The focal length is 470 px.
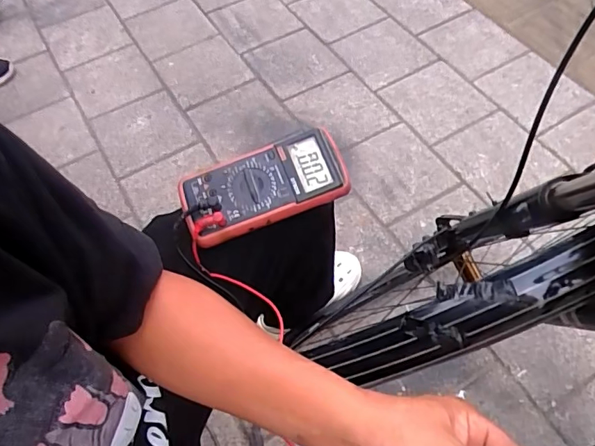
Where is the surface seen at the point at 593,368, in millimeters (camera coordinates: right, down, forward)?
(597, 294, 955)

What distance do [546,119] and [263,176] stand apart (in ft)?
3.36

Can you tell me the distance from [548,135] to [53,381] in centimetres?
131.5

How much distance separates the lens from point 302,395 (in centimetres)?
37.5

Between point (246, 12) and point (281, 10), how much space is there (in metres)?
0.11

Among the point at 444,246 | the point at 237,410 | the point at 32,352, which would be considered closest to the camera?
the point at 32,352

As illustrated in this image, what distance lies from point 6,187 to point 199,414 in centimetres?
34.2

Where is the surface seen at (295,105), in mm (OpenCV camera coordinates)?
(-5, -333, 1335)

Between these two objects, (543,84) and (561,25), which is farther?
(561,25)

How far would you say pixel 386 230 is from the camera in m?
1.12

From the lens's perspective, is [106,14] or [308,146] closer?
[308,146]

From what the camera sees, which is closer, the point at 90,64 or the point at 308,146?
the point at 308,146

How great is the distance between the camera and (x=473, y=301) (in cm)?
37.5

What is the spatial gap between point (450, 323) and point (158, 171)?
1.00 m

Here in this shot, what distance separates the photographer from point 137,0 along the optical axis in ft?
5.13

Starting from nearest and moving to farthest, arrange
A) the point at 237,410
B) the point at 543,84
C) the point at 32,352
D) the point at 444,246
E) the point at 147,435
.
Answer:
1. the point at 32,352
2. the point at 237,410
3. the point at 147,435
4. the point at 444,246
5. the point at 543,84

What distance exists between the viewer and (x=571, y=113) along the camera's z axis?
129.4 cm

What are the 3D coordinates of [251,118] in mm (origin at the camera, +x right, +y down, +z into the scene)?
(-127, -288, 1304)

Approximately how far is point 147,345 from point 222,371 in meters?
0.07

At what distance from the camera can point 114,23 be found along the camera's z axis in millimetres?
1485

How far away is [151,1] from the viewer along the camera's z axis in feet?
5.11

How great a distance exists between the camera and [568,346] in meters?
0.95

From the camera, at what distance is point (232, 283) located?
0.55 m
